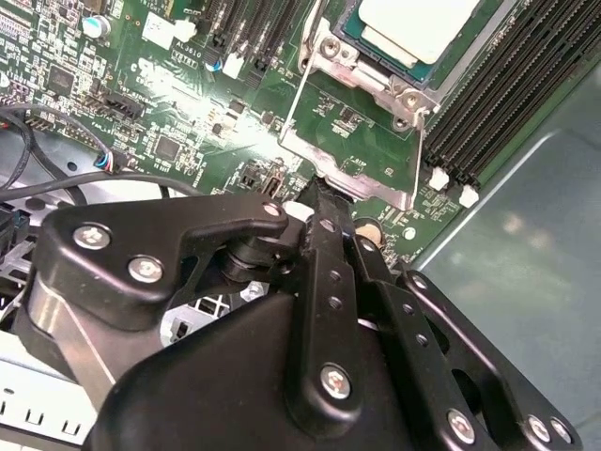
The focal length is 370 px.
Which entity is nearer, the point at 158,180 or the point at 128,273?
the point at 128,273

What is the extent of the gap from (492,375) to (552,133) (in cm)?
14.5

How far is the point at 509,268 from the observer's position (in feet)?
0.722

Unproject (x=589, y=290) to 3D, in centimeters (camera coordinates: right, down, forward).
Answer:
(18.8, 4.3, 23.8)

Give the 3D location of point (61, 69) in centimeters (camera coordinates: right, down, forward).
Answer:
(-11.5, -7.5, 17.9)

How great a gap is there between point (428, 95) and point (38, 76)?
0.630 ft

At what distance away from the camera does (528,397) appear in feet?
0.289

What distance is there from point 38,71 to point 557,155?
254 millimetres

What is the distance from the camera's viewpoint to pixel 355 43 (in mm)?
167

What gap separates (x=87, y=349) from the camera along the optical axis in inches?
2.48

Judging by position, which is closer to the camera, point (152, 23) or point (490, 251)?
point (152, 23)

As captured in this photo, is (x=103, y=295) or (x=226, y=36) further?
(x=226, y=36)

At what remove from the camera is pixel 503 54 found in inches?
6.74

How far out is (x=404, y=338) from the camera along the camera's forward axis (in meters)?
0.083

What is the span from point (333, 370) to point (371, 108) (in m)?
0.152

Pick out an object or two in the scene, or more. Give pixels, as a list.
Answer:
- open cpu cover (362, 169)

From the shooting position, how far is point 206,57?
0.538 ft

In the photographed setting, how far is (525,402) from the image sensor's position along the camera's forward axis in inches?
3.40
